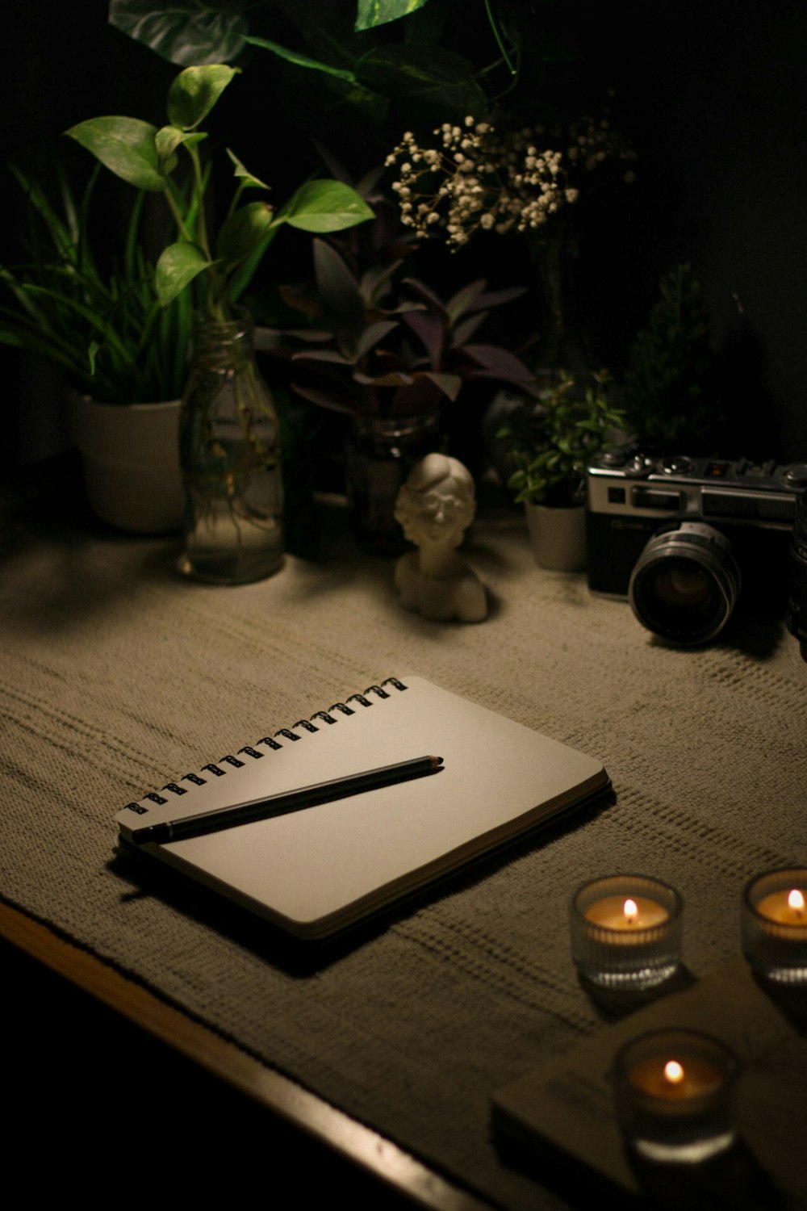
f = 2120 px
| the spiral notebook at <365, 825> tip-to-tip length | 22.9 cm |
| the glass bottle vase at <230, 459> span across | 5.9 cm |
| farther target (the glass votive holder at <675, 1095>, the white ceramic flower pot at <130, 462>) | The white ceramic flower pot |
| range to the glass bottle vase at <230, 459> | 125.7 cm |
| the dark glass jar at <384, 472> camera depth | 128.1 cm |
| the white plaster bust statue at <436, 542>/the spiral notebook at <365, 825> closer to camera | The spiral notebook |
